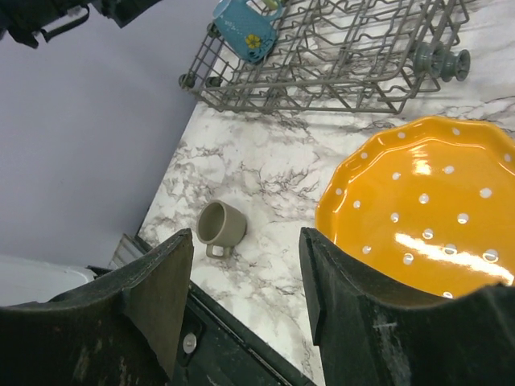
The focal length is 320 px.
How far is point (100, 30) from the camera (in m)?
0.624
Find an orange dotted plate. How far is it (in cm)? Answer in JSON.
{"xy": [419, 204], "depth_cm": 28.0}
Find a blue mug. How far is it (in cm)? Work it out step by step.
Position in the image: (247, 31)
Endpoints: (220, 31), (276, 31)
Size in pixels = 276 − 220 = 56 px
Real size ≈ 10.6 cm
Depth = focal length × real size ÷ size in pixels = 320 × 10.6 ÷ 56 = 60.6 cm
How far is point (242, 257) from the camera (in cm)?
47.1
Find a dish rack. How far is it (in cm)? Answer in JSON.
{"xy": [344, 55], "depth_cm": 46.1}
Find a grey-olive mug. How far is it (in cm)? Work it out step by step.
Position in the image: (217, 215)
Endpoints: (206, 252), (231, 207)
Size in pixels = √((231 − 206)² + (252 − 207)²) = 51 px
Real size ≈ 7.6 cm
Depth = focal length × real size ÷ size in pixels = 320 × 7.6 ÷ 51 = 47.7 cm
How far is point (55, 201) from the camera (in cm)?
64.4
